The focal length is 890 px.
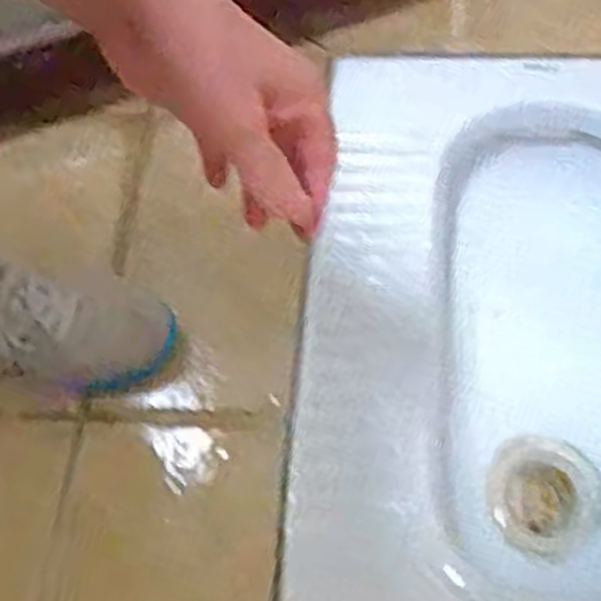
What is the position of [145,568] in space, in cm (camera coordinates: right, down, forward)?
(-11.2, 19.5, 69.7)

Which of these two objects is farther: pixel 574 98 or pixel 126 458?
pixel 574 98

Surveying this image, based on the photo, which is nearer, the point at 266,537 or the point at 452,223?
the point at 266,537

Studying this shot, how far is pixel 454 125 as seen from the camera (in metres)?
0.809

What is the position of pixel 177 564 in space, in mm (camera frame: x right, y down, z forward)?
(-88, 192, 691)

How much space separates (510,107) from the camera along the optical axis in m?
0.813

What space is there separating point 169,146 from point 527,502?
0.457 meters

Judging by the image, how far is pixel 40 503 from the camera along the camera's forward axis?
2.386 feet

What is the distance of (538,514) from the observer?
0.801 meters

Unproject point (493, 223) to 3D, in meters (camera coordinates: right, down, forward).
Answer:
(0.183, -0.073, 0.827)

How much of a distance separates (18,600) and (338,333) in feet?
0.999

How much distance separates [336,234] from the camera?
77.3 cm

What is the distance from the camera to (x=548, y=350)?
0.820 m

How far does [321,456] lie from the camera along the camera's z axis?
0.705 metres

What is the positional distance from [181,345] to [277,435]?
4.32 inches

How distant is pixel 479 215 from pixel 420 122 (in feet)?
0.343

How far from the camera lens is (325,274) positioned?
0.755 metres

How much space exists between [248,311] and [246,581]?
0.207 metres

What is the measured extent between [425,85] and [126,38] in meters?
0.523

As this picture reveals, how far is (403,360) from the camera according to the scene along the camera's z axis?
0.741m

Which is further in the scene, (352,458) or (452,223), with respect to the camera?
(452,223)
